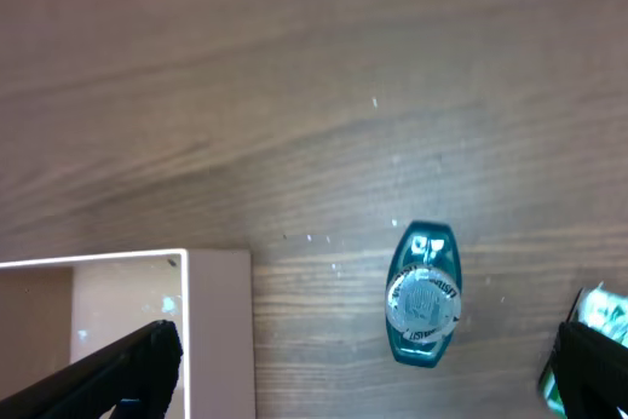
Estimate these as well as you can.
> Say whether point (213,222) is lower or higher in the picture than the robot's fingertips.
Higher.
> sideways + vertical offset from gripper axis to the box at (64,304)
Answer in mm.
Left: 280 millimetres, down: 171 millimetres.
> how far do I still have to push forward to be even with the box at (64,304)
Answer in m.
0.218 metres.
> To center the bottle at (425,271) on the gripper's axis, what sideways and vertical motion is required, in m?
Right: 0.026 metres, down: 0.022 metres.
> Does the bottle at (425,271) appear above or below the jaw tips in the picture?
Above.
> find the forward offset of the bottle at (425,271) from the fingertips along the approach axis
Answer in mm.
62 millimetres.
